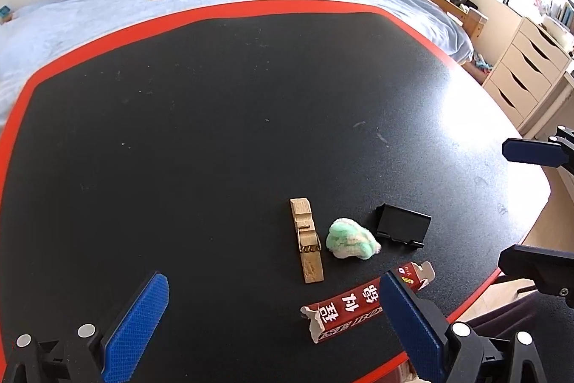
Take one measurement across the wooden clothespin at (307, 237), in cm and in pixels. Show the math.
True size: about 5.7 cm
Endpoints: (300, 198), (316, 282)
Apparent size = sqrt((316 - 300)^2 + (282 - 198)^2) = 86 px
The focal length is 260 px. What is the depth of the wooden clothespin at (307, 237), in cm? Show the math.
Depth = focal length * true size / apparent size = 260 * 5.7 / 86 = 17.2 cm
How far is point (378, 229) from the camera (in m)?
0.172
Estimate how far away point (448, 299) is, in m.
0.154
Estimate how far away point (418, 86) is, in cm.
27.3
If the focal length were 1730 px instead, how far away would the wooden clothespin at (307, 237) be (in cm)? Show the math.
Depth = focal length * true size / apparent size = 1730 * 5.7 / 86 = 114.7 cm
